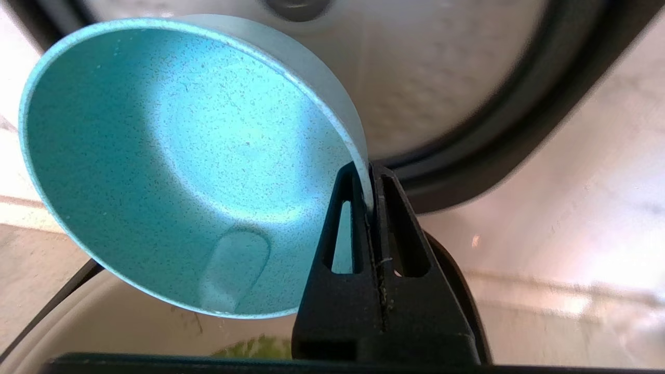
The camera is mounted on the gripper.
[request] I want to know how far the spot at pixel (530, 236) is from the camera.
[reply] Depth: 34 centimeters.
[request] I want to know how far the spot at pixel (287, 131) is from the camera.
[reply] Depth: 16 centimeters.
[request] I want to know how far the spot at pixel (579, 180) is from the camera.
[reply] Depth: 29 centimeters.
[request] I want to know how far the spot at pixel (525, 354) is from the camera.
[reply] Depth: 40 centimeters.
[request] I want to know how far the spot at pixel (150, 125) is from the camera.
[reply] Depth: 16 centimeters.
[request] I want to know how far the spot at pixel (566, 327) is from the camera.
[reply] Depth: 41 centimeters.
